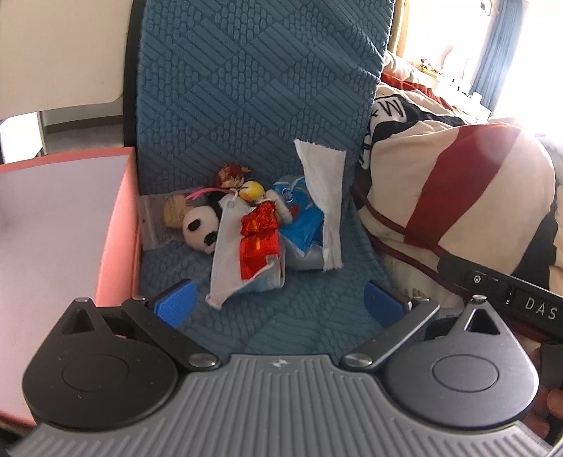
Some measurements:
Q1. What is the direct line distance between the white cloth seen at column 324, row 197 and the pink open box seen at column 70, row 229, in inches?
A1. Close to 14.7 inches.

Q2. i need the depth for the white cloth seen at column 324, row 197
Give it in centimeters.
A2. Looks like 37.0 centimeters.

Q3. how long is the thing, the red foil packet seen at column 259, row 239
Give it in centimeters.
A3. Estimated 8.7 centimeters.

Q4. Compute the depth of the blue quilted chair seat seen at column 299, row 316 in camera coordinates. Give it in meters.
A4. Roughly 0.315 meters.

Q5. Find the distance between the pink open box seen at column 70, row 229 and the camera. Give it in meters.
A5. Approximately 0.286 meters.

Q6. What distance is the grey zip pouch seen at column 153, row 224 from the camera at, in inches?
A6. It's 14.0 inches away.

